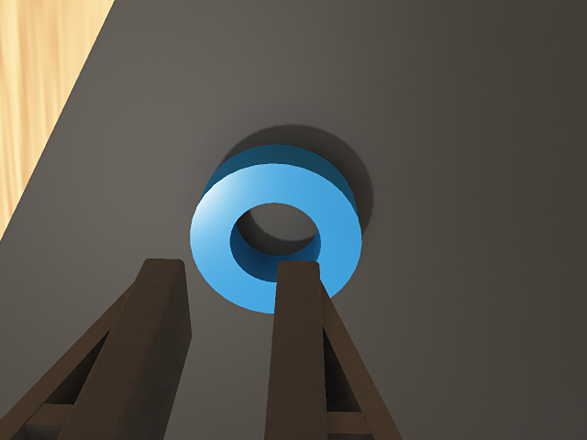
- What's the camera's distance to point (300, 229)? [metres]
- About 0.211 metres
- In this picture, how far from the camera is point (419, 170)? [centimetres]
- About 19.9 centimetres
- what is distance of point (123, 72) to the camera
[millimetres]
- About 185 millimetres
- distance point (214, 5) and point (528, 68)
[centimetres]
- About 10.4 centimetres
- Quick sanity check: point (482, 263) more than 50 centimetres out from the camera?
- No
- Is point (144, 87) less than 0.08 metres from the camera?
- No
